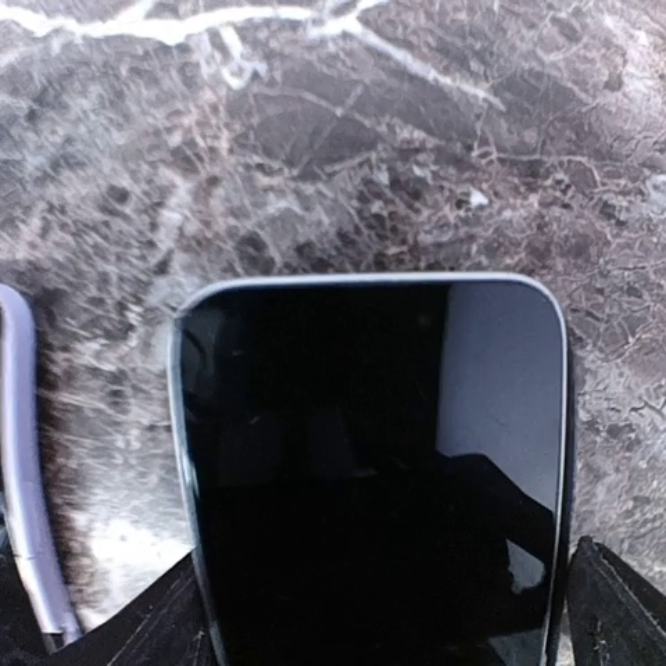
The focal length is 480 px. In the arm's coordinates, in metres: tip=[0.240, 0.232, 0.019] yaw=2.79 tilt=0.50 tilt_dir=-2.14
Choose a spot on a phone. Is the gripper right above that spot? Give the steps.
Phone: at (372, 422)
Spot straight below the gripper: (399, 575)
Error right in the image ≈ -0.005 m
Error up in the image ≈ 0.035 m
Image right, in the arm's axes = (cos(yaw), sin(yaw)) = (cos(2.79), sin(2.79)) = (-0.939, 0.344)
Image up, in the arm's axes = (-sin(yaw), cos(yaw)) = (-0.344, -0.939)
Move = error right · image right + error up · image up = -0.005 · (-0.939, 0.344) + 0.035 · (-0.344, -0.939) = (-0.007, -0.035) m
Target = tip + move = (0.240, 0.232) + (-0.007, -0.035) = (0.233, 0.197) m
Distance to move = √((-0.007)² + (-0.035)²) = 0.036 m
Lined up (within 0.02 m)? 0.036 ≥ 0.02, so no
